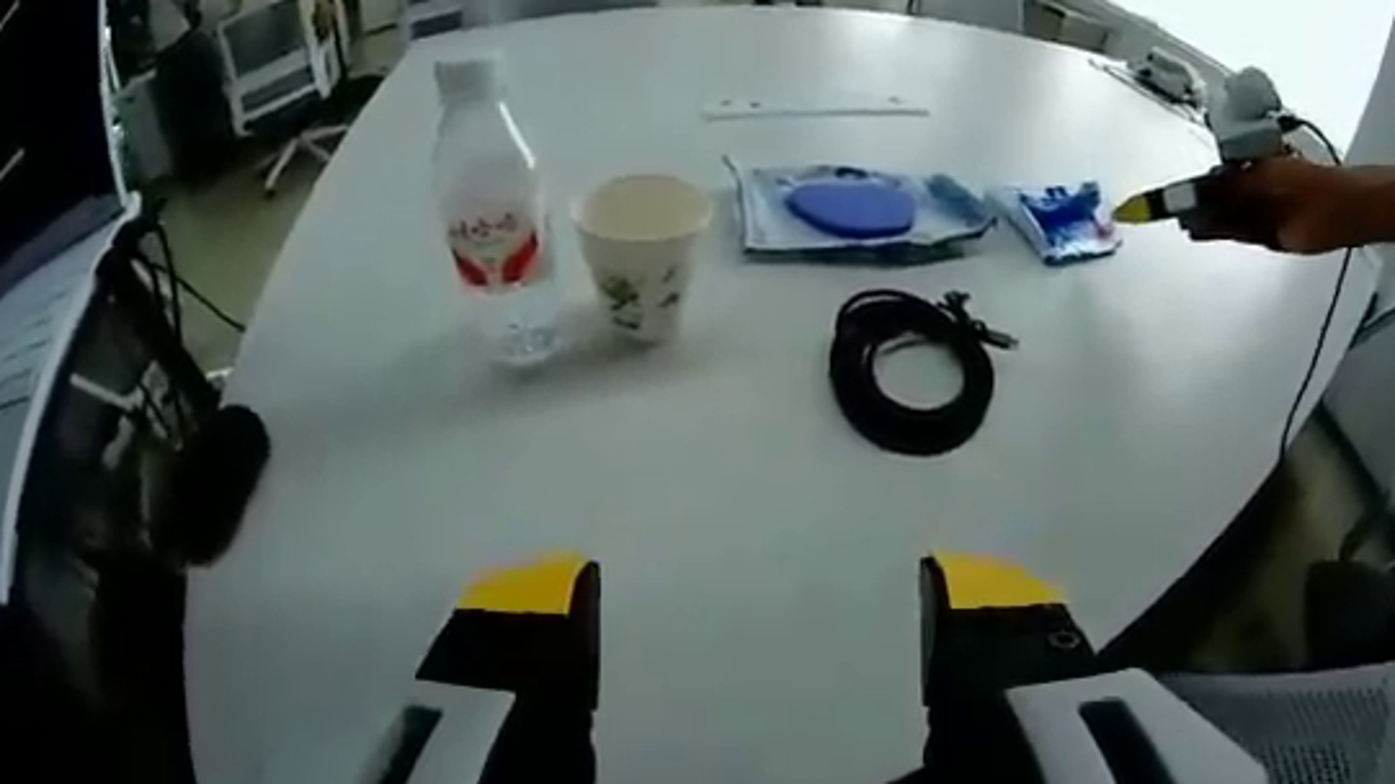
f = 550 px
For the paper cup, the width is 0.062m.
Of the paper cup and the bottle, the shallower in depth is the bottle.
